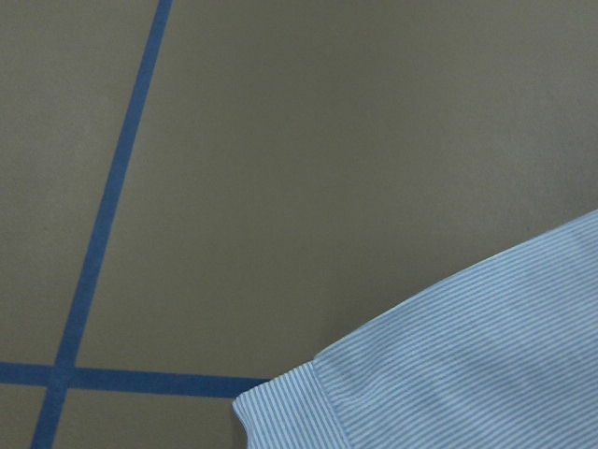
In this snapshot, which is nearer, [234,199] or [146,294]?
[146,294]

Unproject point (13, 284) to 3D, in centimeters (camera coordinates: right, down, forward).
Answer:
(-15.1, 3.0, 22.9)

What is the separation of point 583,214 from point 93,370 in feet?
0.925

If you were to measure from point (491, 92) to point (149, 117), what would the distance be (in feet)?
0.747

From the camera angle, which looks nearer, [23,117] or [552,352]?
[552,352]

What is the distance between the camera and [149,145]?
26.8cm

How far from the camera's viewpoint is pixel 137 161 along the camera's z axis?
26.3 cm

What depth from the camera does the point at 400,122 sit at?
282 mm

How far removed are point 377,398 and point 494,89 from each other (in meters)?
0.222

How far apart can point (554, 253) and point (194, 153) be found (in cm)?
20.9

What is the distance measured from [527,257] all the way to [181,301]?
18.1cm

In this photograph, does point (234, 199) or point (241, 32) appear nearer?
point (234, 199)

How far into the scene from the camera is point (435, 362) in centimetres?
19.8

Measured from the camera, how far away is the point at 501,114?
0.942ft

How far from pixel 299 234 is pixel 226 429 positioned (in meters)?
0.106

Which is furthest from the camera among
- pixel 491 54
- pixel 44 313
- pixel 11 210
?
pixel 491 54

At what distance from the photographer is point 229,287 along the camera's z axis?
0.761 feet

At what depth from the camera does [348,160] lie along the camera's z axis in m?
0.268

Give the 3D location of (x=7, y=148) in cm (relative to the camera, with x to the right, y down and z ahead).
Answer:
(-17.8, -4.8, 26.4)

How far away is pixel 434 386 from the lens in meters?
0.194

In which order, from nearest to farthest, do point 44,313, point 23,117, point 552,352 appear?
1. point 552,352
2. point 44,313
3. point 23,117

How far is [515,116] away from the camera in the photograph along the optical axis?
28.7 cm

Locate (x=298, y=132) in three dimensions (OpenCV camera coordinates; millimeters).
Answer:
(-1, -60, 276)
